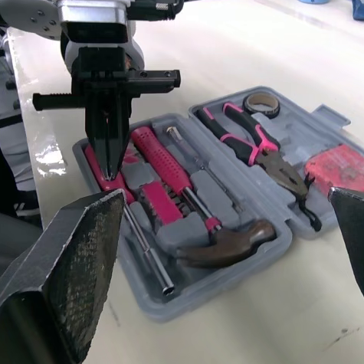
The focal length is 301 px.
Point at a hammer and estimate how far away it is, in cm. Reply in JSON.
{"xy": [225, 244], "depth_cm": 21.5}
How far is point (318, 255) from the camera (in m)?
0.225
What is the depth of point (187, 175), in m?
0.273
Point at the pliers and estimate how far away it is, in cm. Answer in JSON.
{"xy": [256, 146], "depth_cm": 30.1}
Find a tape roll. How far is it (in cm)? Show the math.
Position in the image: (262, 103)
Endpoints: (243, 99), (279, 108)
Size in the image = √((279 − 243)² + (108 − 99)²) = 37 px
Actual size ≈ 4.3 cm
Distance from the camera = focal length × actual size ÷ size in the image = 301 × 4.3 ÷ 37 = 35.0 cm
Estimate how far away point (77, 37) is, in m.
0.202
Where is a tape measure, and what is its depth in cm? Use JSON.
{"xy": [340, 169], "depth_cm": 26.6}
